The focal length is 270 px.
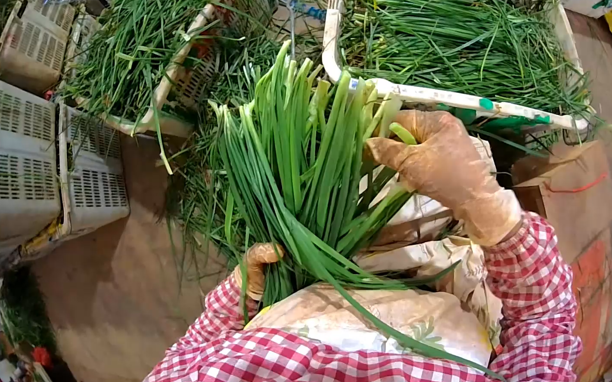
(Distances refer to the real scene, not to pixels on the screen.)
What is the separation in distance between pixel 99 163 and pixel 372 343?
1031mm

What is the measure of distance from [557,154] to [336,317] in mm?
825

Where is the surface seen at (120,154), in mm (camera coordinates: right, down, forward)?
(-799, -137, 921)

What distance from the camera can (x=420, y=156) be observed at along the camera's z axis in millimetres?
188

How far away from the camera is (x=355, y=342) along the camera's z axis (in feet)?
0.655

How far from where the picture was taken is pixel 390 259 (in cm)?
35.9

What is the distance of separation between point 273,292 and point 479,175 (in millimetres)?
265

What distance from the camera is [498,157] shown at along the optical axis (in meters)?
0.614

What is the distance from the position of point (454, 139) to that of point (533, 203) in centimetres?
54.9

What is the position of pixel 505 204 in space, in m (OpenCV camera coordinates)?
(0.151, 0.013, 0.161)

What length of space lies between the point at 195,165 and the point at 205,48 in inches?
13.91

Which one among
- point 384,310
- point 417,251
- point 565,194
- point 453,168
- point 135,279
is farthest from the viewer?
point 135,279

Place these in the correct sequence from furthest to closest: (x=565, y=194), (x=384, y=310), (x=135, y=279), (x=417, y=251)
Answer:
1. (x=135, y=279)
2. (x=565, y=194)
3. (x=417, y=251)
4. (x=384, y=310)

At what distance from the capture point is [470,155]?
0.172m

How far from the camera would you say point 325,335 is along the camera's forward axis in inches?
8.21

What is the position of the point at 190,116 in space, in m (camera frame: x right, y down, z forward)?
(-0.331, -0.202, 0.675)

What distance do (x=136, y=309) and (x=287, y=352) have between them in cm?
106.1

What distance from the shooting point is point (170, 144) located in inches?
29.74

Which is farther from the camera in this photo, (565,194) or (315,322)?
(565,194)

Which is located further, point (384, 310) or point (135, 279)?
point (135, 279)

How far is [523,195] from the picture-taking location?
1.645 ft

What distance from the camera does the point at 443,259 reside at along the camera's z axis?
34.0cm

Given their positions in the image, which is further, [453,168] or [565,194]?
[565,194]
